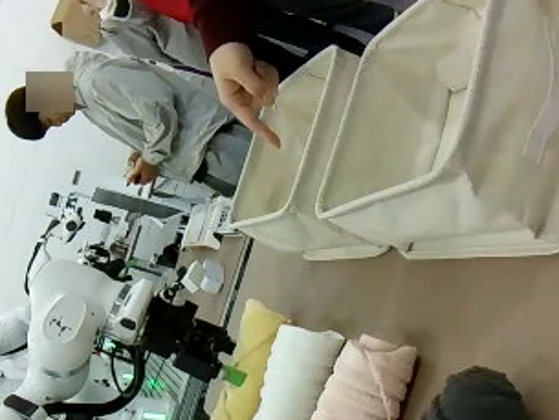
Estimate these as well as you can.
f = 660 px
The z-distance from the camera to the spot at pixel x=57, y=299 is 905 mm.
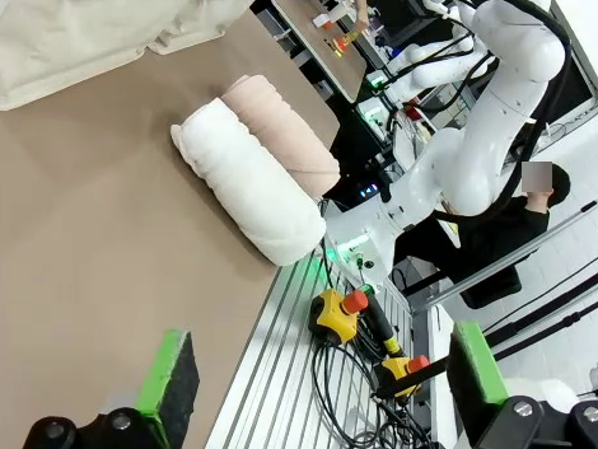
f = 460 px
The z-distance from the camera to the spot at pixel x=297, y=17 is 2018 mm.
